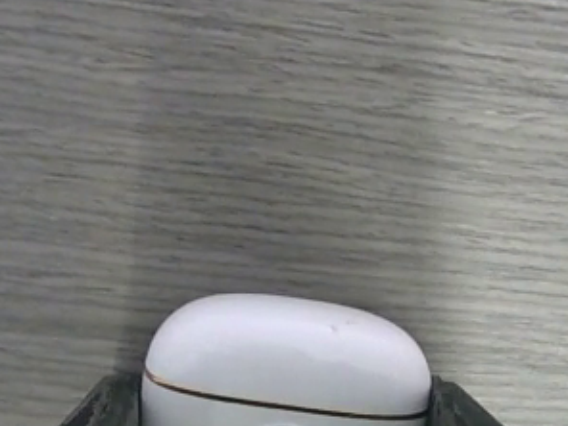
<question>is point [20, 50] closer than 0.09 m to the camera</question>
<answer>Nope.</answer>
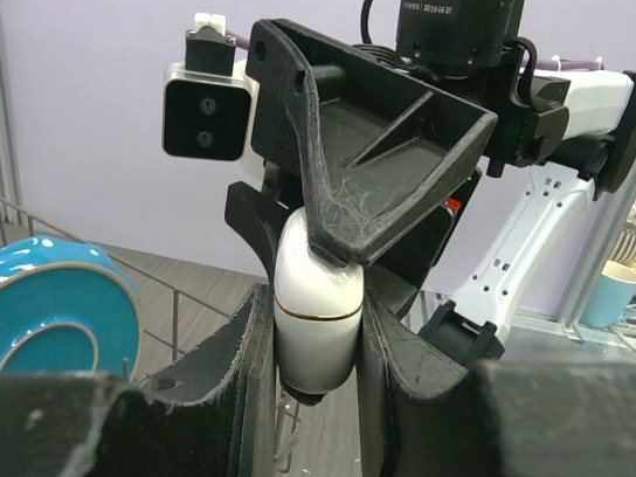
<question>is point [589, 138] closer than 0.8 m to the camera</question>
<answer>Yep.</answer>
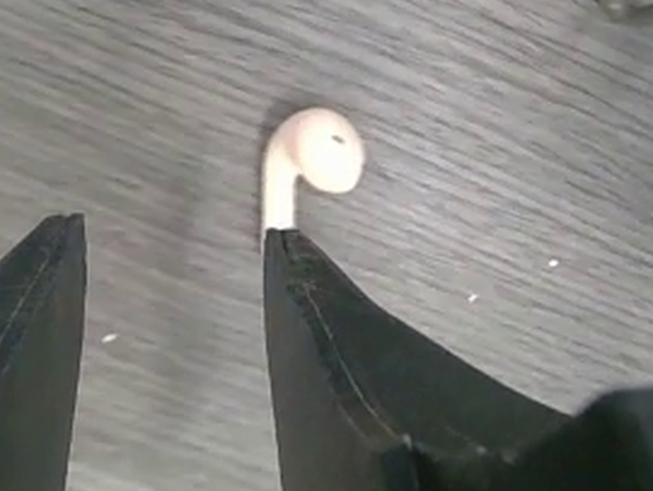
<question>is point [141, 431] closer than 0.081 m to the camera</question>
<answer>Nope.</answer>
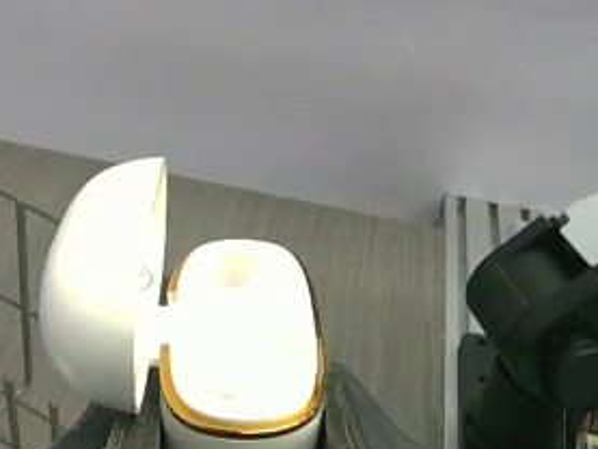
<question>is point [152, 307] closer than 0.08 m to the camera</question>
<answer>Nope.</answer>
